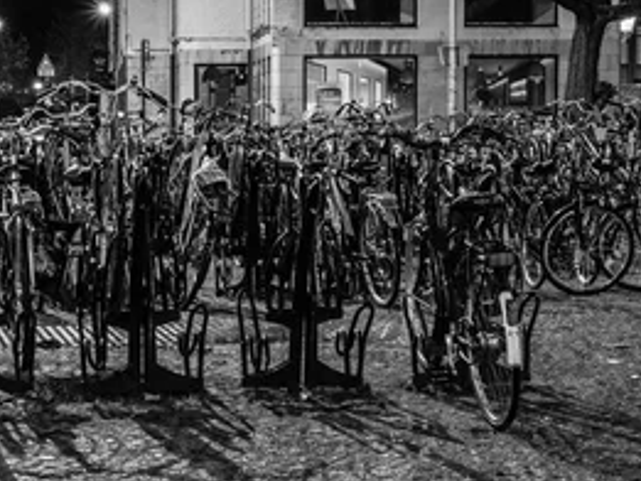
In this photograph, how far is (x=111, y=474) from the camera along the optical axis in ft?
25.8

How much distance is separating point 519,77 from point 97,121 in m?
27.2

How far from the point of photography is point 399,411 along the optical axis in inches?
374

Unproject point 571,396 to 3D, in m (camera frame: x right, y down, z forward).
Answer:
(1.28, 0.80, 10.10)

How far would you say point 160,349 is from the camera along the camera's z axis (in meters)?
11.8

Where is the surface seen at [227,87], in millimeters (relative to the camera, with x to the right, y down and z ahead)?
(-2337, -3856, 48432)

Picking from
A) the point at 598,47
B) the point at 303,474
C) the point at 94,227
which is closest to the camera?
the point at 303,474

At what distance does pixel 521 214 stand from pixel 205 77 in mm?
33080

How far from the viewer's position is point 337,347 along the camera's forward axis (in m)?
10.7

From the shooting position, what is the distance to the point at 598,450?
8.53m

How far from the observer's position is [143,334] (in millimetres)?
10574

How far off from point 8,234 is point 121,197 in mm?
2096

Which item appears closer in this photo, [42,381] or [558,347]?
[42,381]

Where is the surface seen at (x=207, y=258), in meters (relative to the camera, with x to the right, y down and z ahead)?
(-0.77, 0.13, 13.19)

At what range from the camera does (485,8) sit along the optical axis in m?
42.0

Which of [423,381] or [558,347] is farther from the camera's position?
[558,347]

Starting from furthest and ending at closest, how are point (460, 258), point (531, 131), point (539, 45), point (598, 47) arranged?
point (539, 45)
point (598, 47)
point (531, 131)
point (460, 258)

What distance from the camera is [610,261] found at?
15.6 metres

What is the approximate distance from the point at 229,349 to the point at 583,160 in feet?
32.7

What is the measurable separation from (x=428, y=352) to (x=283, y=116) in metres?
31.6

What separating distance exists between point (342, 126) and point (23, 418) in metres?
8.98

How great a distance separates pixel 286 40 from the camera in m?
41.6

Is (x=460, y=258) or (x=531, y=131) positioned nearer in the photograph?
(x=460, y=258)
